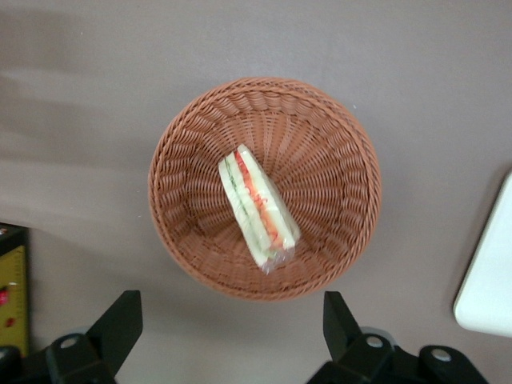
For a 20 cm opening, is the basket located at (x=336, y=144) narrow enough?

no

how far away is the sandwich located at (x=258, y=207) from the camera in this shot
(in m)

0.352

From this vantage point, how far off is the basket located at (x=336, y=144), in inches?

15.8

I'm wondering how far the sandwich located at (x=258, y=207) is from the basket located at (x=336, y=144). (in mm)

138

